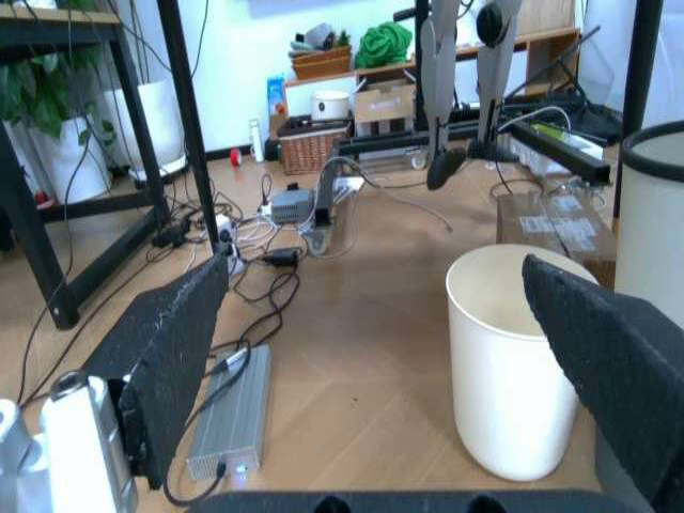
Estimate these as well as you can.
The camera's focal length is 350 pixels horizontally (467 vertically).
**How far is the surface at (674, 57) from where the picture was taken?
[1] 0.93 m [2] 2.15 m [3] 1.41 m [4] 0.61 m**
3

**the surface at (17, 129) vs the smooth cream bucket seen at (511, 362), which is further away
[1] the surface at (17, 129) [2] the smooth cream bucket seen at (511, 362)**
1

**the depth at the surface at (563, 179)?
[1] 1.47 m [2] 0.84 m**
1

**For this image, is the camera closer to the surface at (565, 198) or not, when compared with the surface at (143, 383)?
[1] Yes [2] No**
2

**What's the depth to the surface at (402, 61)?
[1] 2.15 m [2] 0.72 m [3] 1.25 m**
1

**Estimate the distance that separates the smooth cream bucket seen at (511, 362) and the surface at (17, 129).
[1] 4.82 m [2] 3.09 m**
2

